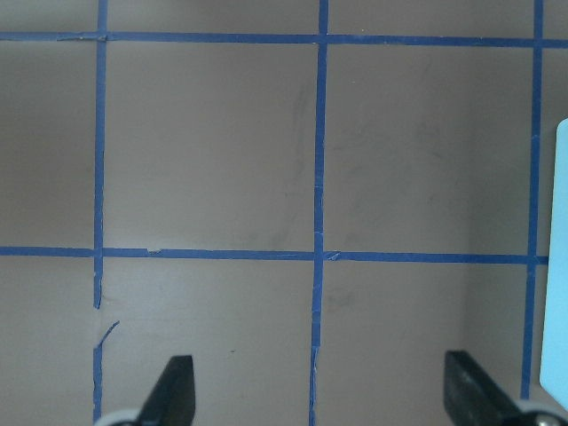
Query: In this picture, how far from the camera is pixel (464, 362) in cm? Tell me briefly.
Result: Roughly 13.3 cm.
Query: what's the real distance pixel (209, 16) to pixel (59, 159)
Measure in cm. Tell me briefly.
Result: 23.0 cm
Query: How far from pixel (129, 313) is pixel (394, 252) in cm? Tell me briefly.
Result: About 30.5 cm.
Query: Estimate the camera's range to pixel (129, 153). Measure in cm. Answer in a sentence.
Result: Its depth is about 45.7 cm.
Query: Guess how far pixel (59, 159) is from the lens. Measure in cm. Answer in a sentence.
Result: I'd say 45.8 cm.
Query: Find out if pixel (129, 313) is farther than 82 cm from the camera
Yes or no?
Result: No.
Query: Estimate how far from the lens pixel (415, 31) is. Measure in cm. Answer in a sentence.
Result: Its depth is about 44.9 cm.
